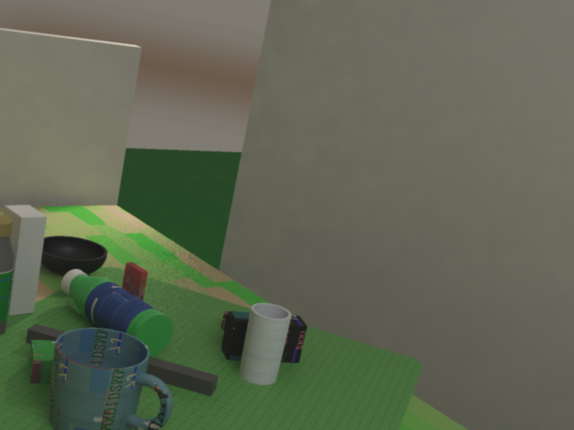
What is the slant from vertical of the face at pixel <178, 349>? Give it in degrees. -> Approx. 90 degrees.
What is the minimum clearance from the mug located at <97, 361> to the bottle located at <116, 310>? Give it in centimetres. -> Approx. 9 centimeters.
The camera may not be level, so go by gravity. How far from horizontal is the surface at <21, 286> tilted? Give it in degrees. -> Approx. 90 degrees.
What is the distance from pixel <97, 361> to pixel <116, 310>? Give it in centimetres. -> Approx. 12 centimeters.
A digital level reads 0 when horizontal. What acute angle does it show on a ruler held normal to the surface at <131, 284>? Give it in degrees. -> Approx. 0 degrees.
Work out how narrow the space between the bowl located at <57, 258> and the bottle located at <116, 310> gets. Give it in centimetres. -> Approx. 4 centimeters.
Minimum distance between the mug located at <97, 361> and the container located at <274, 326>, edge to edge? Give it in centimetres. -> Approx. 14 centimeters.
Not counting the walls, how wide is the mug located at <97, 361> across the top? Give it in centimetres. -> Approx. 7 centimeters.
